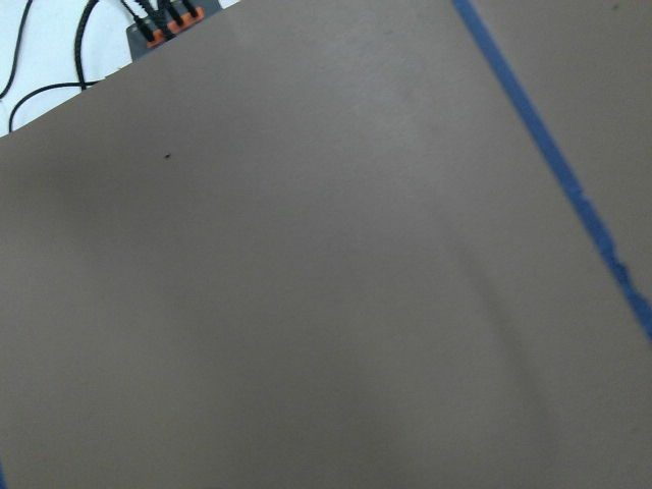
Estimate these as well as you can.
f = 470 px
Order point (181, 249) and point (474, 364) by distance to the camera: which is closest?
point (474, 364)

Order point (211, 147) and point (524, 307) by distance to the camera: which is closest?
point (524, 307)

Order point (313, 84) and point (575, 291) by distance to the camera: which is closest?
point (575, 291)

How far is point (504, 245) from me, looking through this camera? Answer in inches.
11 inches

